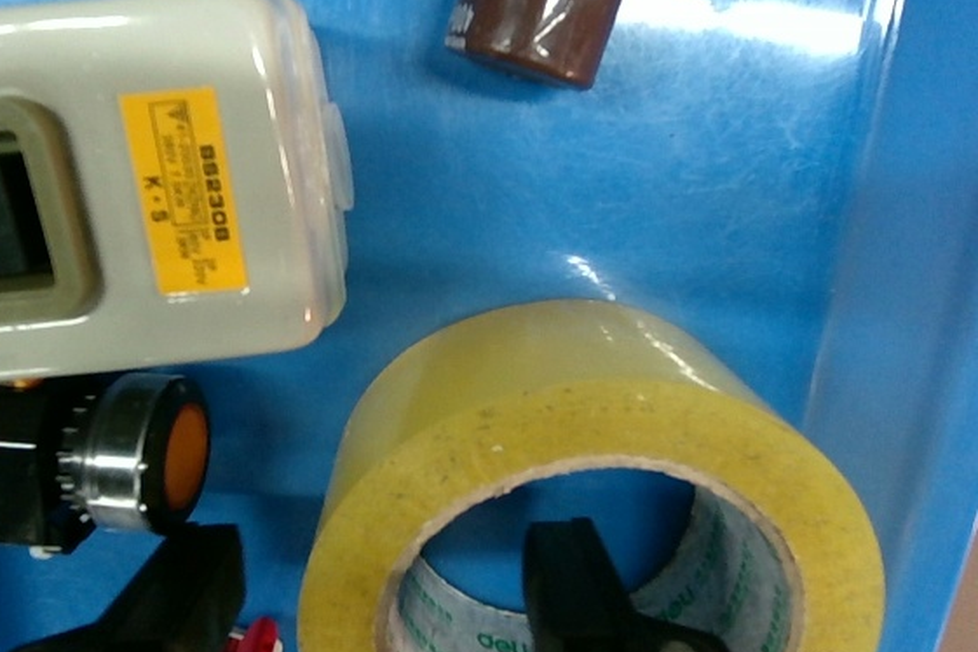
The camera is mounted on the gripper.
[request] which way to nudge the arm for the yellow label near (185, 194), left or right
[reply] Left.
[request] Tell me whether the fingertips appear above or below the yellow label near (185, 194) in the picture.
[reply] Below.
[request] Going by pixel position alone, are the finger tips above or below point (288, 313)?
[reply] Below.
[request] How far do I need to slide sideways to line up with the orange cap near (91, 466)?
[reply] Left: 5.9 cm.
